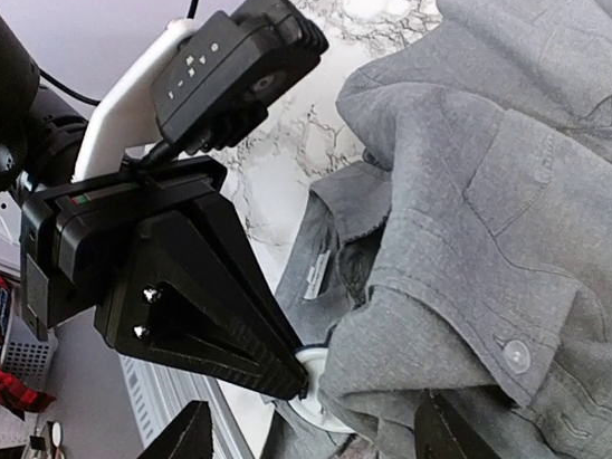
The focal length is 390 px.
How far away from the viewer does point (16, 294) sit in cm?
56.5

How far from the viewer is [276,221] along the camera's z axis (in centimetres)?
31.7

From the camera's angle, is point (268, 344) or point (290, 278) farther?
point (290, 278)

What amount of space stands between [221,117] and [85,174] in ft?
0.177

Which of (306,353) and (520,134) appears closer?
(306,353)

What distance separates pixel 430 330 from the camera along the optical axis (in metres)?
0.113

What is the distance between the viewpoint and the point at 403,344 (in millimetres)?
110

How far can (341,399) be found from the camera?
0.115 m

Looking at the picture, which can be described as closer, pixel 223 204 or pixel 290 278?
pixel 223 204

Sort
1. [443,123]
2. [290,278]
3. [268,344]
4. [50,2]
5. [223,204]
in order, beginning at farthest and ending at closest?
[50,2]
[290,278]
[443,123]
[223,204]
[268,344]

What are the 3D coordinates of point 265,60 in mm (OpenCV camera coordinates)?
(-11, -44, 94)

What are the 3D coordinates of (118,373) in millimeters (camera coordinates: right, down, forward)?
(-224, 174, 404)

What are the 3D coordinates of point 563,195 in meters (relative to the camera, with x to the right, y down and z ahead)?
(0.124, -0.016, 0.157)

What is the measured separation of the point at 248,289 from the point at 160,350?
4.4 centimetres

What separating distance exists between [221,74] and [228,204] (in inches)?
2.61

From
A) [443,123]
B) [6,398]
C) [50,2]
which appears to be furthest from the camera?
[6,398]

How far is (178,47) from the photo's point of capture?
99mm

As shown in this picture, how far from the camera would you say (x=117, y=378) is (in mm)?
401

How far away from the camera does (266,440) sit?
0.236m

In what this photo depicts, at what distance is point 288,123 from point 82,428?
0.490 meters

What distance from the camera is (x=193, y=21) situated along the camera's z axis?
0.096 meters

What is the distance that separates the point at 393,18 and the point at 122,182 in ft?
0.983

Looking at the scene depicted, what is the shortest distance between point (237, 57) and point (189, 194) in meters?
0.065
